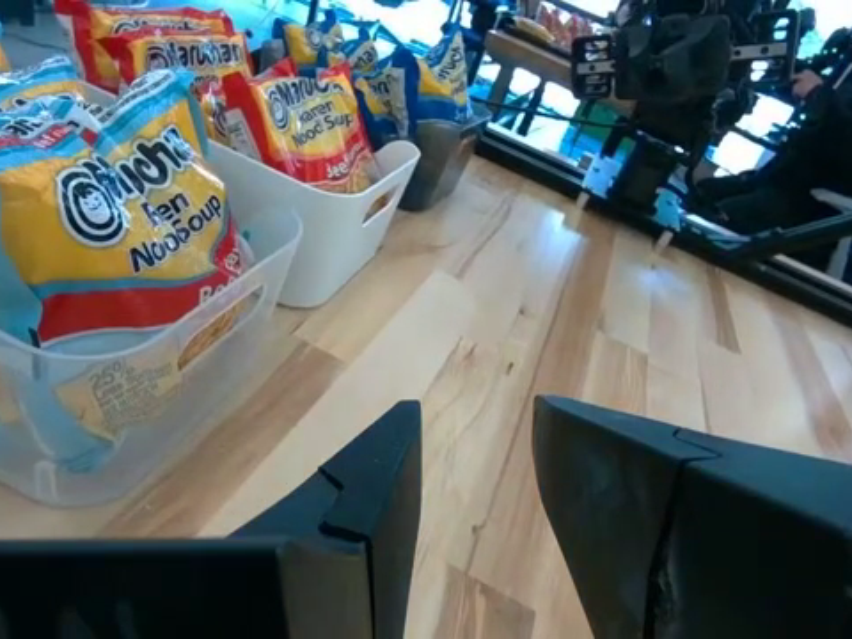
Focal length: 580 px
Input: am i left of the white bin seen at 348,220
Output: no
Input: Quick one: fingertip distance to the packet seen at 100,25, in meters?
Output: 0.325
Input: Estimate the distance between the camera and the white bin seen at 348,220. (Unit: meters)
Output: 0.324
